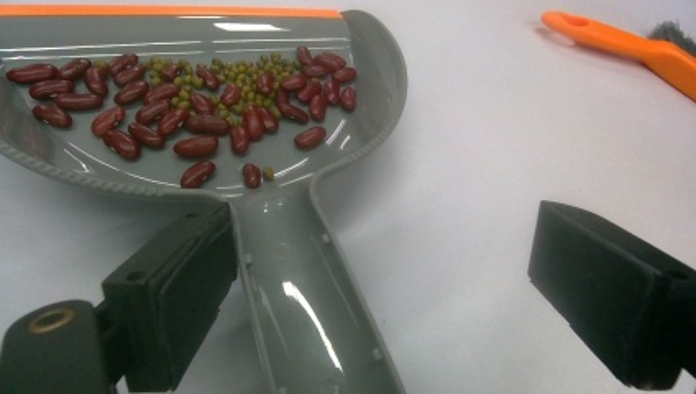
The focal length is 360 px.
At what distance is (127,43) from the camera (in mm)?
172

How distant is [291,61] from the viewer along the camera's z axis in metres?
0.19

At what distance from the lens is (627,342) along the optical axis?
2.52 inches

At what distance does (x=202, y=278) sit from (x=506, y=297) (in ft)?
0.41

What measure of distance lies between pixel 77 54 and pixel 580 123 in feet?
0.93

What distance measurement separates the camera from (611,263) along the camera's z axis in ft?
0.22

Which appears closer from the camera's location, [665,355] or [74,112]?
[665,355]

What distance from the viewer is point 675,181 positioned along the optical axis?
0.22 metres

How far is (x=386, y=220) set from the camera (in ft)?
0.51

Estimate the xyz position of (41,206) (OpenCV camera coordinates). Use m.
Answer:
(-0.106, 0.003, 0.123)

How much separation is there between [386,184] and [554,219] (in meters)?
0.09

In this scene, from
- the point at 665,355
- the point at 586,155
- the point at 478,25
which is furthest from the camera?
the point at 478,25

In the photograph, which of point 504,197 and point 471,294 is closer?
point 471,294

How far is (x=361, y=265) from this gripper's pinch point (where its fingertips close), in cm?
3.3

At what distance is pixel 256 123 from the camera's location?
161mm

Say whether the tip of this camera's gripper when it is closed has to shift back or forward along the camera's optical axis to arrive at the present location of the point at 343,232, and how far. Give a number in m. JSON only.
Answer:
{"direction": "forward", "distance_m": 0.034}

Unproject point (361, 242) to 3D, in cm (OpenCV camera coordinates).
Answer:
(0.6, 1.8, 14.7)

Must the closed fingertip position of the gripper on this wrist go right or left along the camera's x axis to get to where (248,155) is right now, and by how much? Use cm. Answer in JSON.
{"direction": "left", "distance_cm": 5.3}

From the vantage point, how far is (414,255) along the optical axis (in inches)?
5.85

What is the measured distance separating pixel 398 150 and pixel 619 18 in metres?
0.33

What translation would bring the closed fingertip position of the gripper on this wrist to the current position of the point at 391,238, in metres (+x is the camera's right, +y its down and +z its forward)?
(0.009, 0.010, 0.037)

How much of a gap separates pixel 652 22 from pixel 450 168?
0.36 metres

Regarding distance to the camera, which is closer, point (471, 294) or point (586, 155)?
point (471, 294)

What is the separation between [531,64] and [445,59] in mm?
72

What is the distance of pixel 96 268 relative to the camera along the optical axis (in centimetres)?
11.7

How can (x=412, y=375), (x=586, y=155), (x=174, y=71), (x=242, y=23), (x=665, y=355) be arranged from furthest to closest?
(x=586, y=155) > (x=242, y=23) > (x=174, y=71) > (x=412, y=375) > (x=665, y=355)

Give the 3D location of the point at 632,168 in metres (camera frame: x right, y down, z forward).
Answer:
(0.174, -0.018, 0.216)
